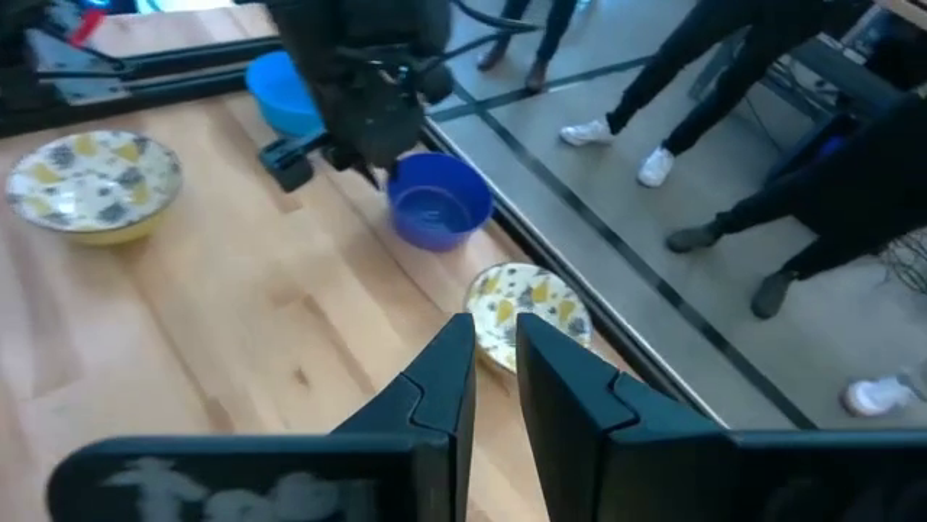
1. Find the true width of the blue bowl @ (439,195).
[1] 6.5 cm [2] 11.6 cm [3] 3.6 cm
[2]
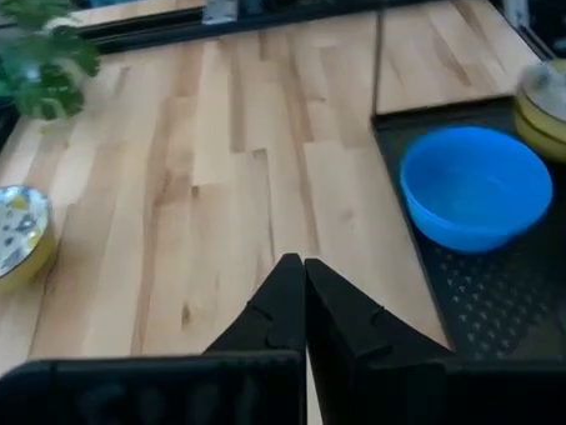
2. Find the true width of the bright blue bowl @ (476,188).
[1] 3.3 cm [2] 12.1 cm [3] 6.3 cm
[2]
